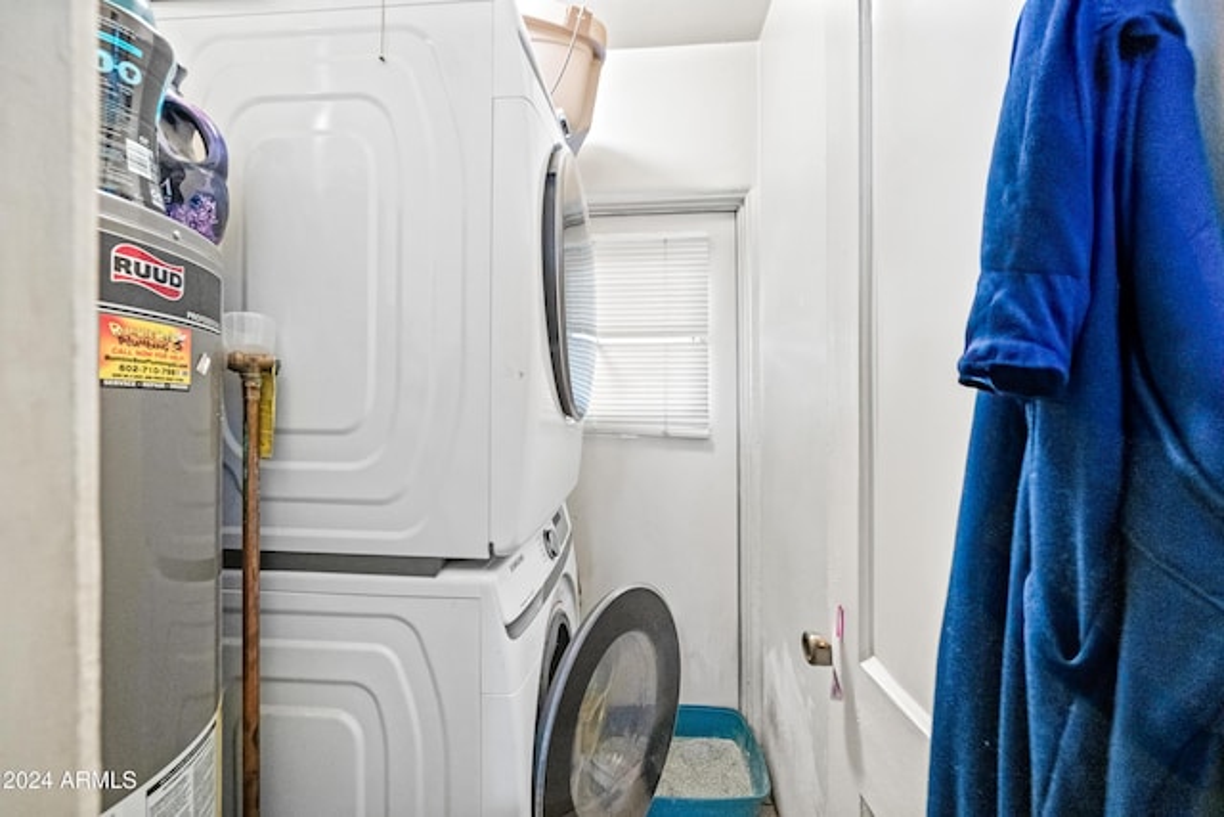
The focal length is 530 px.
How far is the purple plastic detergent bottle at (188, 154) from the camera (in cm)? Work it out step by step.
Edge pixels: (184, 68), (188, 226)
True span ≈ 22.1 cm
Span in the image = √((188 − 184)² + (226 − 68)²) = 158 px
Depth = focal length × true span / span in the image = 530 × 22.1 / 158 = 74.1 cm
